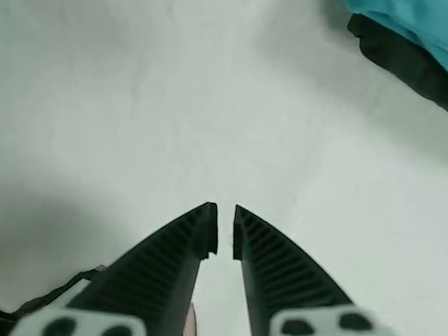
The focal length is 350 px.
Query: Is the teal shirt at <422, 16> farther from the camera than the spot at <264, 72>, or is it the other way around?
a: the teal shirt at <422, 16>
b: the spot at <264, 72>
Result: b
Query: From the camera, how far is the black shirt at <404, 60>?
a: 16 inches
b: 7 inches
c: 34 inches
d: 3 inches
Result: b
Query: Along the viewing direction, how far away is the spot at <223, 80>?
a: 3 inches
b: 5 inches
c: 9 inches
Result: c
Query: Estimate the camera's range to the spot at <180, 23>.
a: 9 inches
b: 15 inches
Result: a
